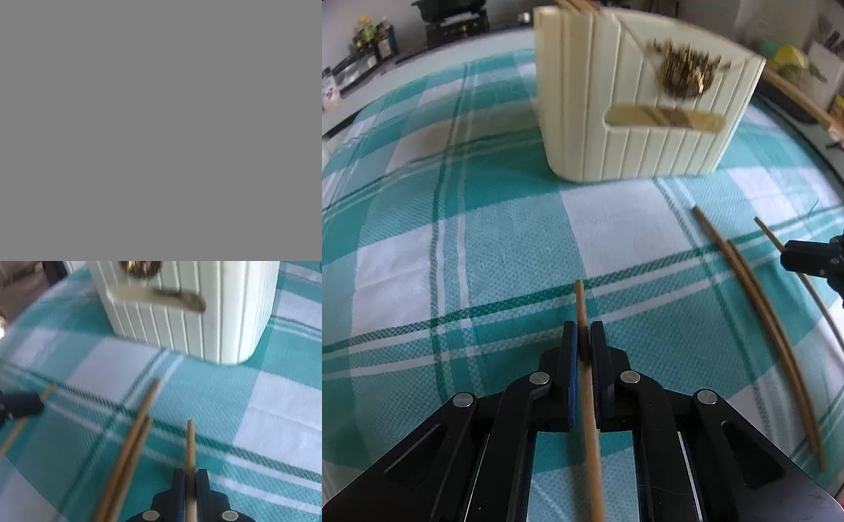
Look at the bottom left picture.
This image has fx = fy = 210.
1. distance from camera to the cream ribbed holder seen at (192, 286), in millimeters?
roughly 126 mm
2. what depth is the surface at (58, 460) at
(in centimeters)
roughly 15 cm
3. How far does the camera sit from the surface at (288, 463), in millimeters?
roughly 114 mm
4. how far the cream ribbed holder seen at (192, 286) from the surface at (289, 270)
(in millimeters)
roughly 309 mm
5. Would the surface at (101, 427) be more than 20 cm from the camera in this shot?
no
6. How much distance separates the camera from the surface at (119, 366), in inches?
roughly 8 in
